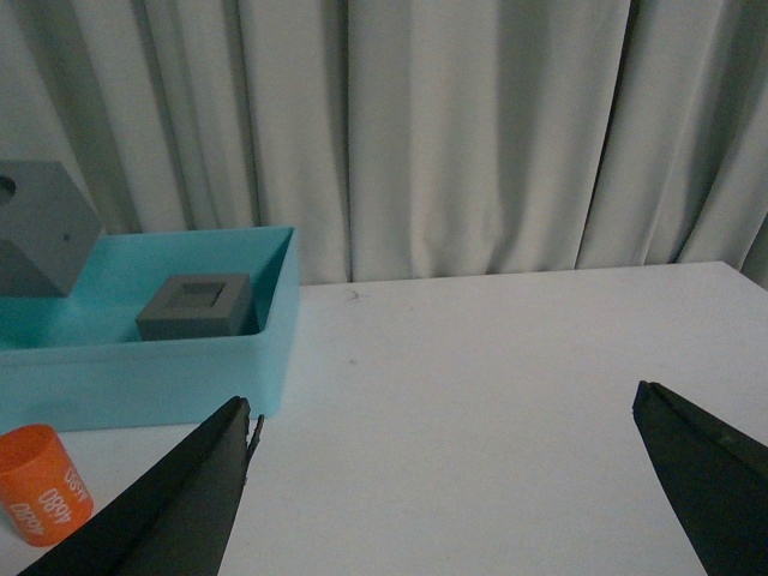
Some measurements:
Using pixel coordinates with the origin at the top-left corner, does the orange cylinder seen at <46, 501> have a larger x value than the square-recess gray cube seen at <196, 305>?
no
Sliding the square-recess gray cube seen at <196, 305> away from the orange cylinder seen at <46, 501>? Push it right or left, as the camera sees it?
right
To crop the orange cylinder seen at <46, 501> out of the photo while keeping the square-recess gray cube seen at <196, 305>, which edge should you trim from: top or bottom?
bottom
